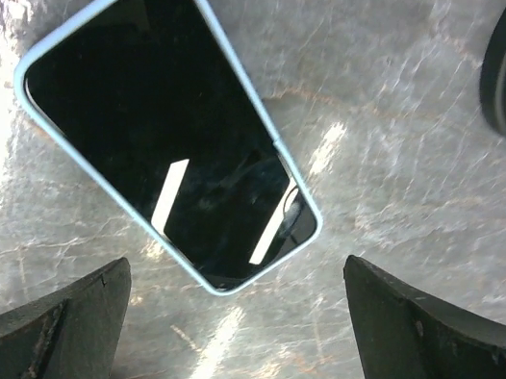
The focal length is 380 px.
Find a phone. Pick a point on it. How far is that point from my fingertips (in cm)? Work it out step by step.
Where the fingertips would meet: pixel (237, 266), depth: about 14.9 cm
Phone: pixel (168, 132), depth: about 15.4 cm
Forward = object depth - fingertip depth = 15.4 - 14.9 = 0.5 cm
Right of the fingertips: about -2.8 cm
Down from the fingertips: about -5.4 cm
Total distance = sqrt(forward^2 + right^2 + down^2) = sqrt(0.5^2 + (-2.8)^2 + (-5.4)^2) = 6.1 cm
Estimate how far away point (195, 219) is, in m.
0.18
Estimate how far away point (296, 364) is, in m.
0.30
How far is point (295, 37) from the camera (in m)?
0.16
